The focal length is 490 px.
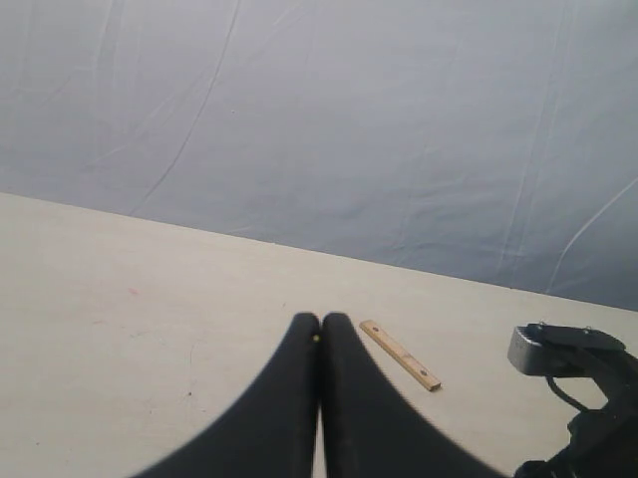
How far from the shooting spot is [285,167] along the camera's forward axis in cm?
89.5

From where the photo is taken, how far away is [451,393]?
1.730ft

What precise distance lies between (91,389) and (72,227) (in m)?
0.300

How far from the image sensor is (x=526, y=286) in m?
1.115

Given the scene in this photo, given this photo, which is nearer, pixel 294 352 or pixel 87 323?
pixel 294 352

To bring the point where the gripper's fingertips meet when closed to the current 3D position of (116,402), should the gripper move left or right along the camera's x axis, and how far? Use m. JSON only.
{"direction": "left", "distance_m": 0.159}

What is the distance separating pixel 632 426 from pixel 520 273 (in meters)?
0.853

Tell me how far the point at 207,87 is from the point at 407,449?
0.812m

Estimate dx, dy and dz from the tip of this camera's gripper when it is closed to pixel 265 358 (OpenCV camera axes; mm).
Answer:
(-53, 110, 374)

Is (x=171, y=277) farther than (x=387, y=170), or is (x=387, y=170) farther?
(x=387, y=170)

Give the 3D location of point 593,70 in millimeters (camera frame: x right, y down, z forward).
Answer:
(538, -286, 965)

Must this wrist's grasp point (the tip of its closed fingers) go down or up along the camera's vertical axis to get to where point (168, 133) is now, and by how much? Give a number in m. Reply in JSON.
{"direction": "up", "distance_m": 0.171}

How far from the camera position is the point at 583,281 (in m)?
1.143

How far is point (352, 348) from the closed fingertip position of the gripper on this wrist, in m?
0.024

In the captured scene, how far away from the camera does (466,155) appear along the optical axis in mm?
974

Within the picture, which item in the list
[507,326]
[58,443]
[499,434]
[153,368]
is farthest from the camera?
[507,326]

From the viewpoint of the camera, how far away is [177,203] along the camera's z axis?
868 millimetres

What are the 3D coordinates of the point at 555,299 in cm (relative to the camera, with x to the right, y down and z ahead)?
(43.2, 14.9, 89.8)

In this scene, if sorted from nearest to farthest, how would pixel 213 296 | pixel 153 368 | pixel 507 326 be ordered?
1. pixel 153 368
2. pixel 213 296
3. pixel 507 326

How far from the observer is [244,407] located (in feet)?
0.249

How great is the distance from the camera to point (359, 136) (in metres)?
0.910

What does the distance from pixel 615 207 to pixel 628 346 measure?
1.331 feet

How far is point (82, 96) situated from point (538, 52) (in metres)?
0.807

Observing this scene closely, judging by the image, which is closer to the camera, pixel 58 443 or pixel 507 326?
pixel 58 443

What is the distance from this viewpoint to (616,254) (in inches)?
44.65

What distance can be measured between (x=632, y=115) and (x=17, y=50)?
1125mm

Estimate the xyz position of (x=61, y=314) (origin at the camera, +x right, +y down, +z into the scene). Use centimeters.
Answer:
(-24.1, 9.2, 46.7)
